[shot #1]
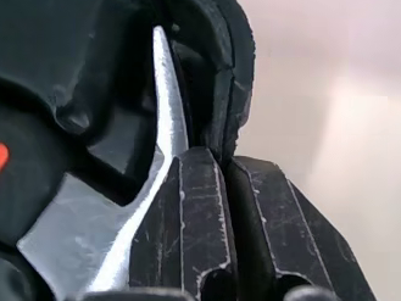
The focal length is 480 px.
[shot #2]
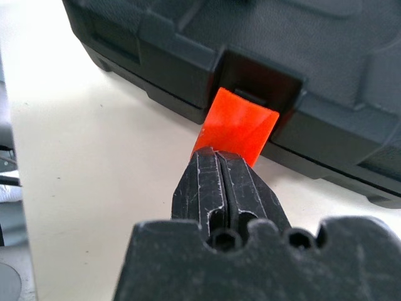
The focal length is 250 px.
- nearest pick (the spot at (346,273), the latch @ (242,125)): The spot at (346,273).
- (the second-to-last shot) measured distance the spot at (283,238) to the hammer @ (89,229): 48 millimetres.
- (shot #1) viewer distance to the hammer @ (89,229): 103 millimetres.
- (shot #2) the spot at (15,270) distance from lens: 237 millimetres.
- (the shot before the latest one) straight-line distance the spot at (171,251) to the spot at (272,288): 15 millimetres.
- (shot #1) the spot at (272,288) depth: 64 millimetres.
